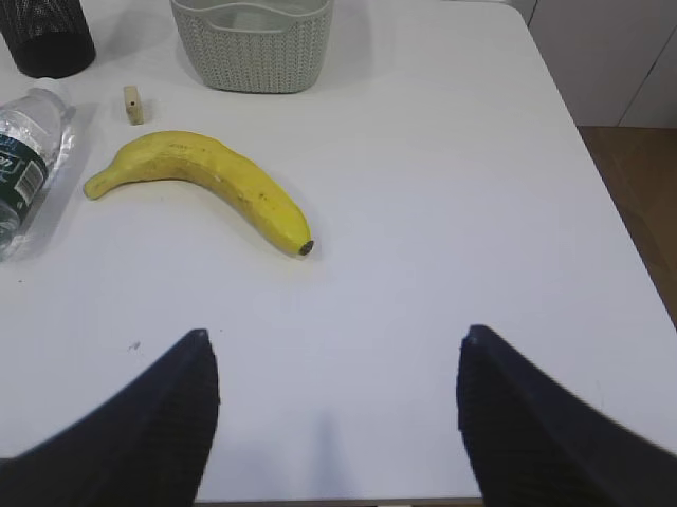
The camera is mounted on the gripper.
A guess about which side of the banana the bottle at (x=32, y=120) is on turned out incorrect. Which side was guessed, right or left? right
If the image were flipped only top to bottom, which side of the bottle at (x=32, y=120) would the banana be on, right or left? right
